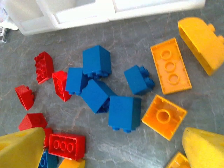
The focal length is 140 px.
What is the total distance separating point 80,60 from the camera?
25.8 cm

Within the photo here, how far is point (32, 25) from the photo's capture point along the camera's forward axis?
28.7 cm

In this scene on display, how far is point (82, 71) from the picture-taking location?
209 mm

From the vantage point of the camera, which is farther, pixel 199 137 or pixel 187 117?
pixel 187 117

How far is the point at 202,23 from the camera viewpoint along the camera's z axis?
0.451ft

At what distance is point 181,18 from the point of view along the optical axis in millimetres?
178

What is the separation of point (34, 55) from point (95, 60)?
0.727 feet

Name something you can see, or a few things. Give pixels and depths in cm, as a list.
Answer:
- blue brick (124,112): 16.5 cm

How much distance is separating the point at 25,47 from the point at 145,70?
0.349m

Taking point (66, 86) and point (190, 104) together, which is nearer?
point (190, 104)

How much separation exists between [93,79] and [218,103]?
153mm

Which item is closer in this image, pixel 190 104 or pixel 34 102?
pixel 190 104

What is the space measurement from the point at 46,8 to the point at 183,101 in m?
0.263

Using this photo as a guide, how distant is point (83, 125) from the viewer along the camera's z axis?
23.1 cm

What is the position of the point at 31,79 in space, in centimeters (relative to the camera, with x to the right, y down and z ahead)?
(-19.9, -0.8, 33.0)

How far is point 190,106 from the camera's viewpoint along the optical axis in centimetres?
15.9

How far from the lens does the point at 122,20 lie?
225 mm

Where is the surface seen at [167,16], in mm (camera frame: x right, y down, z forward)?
(75, -92, 189)
